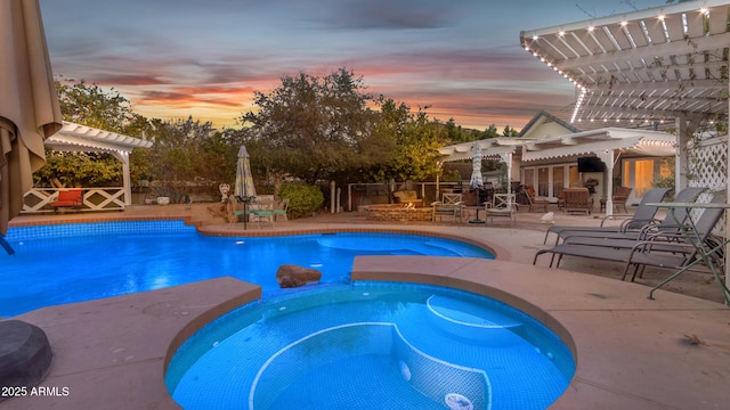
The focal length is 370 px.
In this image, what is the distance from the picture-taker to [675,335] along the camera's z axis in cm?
270

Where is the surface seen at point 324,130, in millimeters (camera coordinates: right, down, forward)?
(-1514, -2793, 13852)

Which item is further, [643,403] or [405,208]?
[405,208]

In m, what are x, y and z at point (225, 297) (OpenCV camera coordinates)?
(-1.47, 0.98, 3.91)

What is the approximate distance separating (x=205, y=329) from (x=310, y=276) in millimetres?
2139

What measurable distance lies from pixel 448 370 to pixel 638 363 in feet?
4.48

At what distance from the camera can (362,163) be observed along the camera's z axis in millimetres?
13977

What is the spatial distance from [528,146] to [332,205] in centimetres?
813

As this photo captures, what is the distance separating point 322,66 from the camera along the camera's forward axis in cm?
1414

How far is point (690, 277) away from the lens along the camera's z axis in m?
4.60

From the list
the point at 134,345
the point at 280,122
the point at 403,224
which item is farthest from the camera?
the point at 280,122

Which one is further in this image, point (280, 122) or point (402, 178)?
point (402, 178)

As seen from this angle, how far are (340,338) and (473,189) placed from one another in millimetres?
10247

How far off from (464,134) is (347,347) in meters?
25.3

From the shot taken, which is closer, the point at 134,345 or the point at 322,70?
the point at 134,345

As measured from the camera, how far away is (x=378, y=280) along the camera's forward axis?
16.7 ft

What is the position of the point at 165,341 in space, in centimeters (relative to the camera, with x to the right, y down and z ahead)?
(-149, 102, 277)

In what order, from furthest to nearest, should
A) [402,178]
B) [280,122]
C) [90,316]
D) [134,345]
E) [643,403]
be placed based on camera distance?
[402,178], [280,122], [90,316], [134,345], [643,403]

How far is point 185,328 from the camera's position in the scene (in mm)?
3092

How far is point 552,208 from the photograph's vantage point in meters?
15.0

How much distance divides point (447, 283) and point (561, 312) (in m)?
1.57

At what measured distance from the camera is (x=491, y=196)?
1539cm

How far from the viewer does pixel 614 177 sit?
52.3 ft
